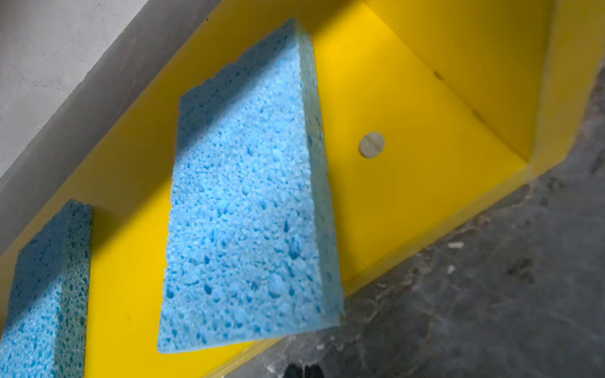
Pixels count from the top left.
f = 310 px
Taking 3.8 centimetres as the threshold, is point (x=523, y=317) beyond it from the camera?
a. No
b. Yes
b
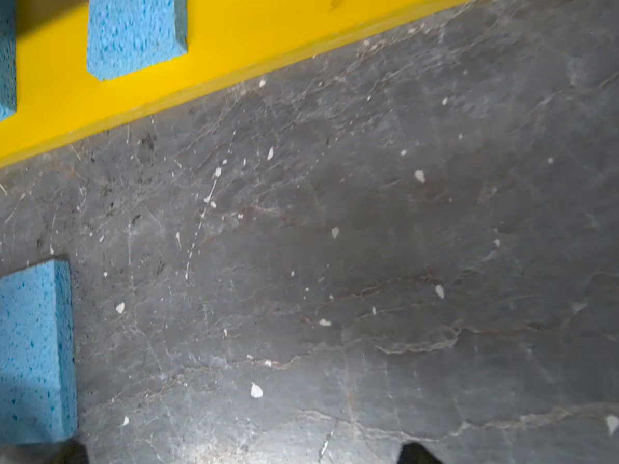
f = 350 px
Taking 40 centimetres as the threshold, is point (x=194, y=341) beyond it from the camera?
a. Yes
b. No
b
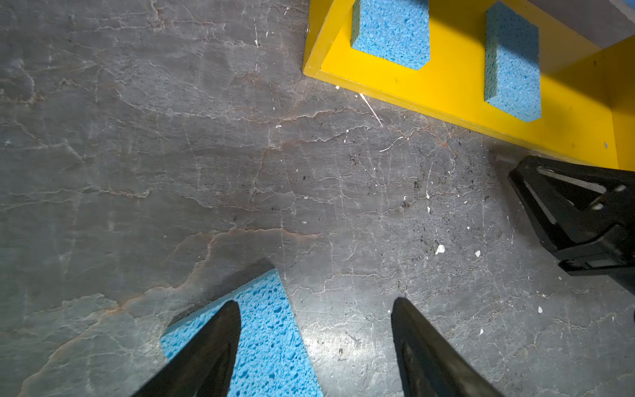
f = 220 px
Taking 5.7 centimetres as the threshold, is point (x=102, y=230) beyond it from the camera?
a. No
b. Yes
b
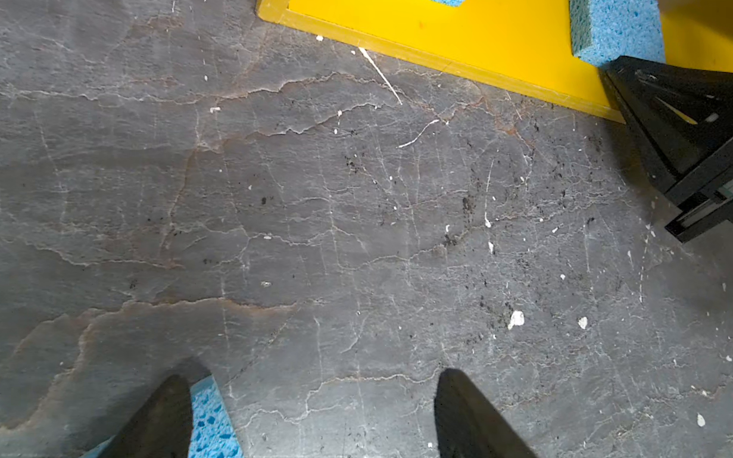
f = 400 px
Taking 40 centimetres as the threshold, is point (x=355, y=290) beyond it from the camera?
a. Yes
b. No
b
